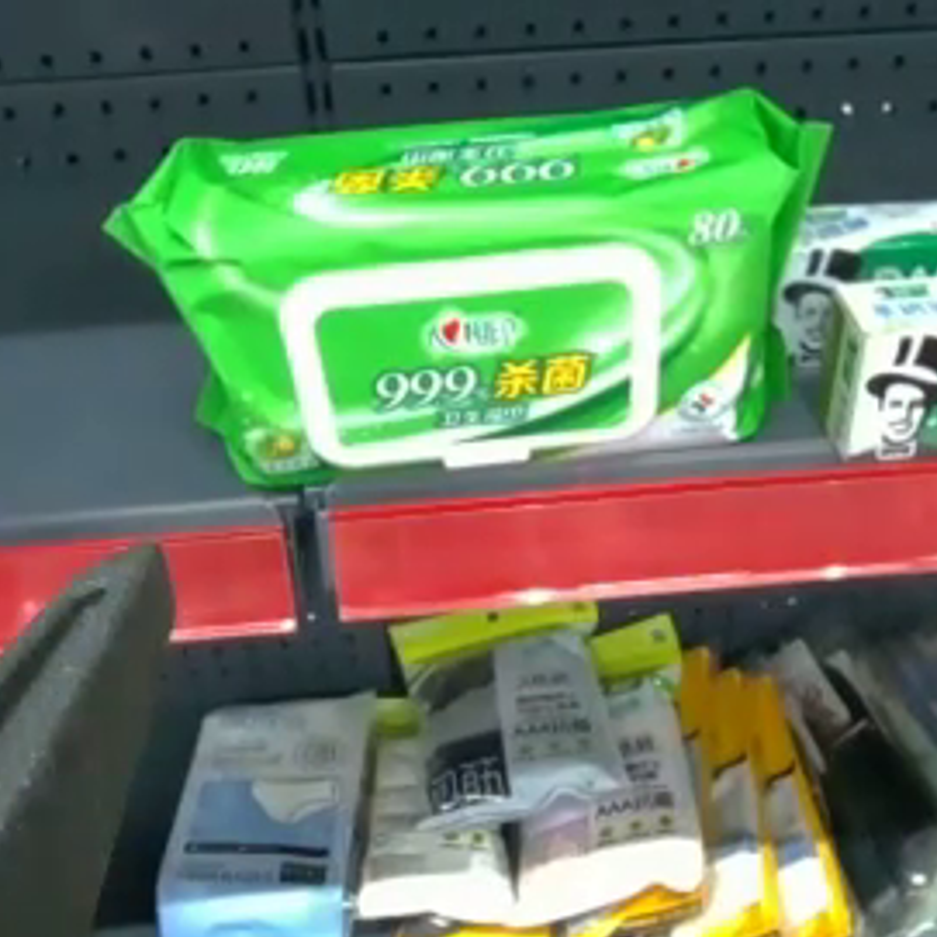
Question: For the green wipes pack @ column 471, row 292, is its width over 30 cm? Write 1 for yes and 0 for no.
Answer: 0

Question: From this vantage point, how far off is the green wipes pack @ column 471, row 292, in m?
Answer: around 0.34 m

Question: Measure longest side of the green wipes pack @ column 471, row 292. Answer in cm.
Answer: around 18 cm

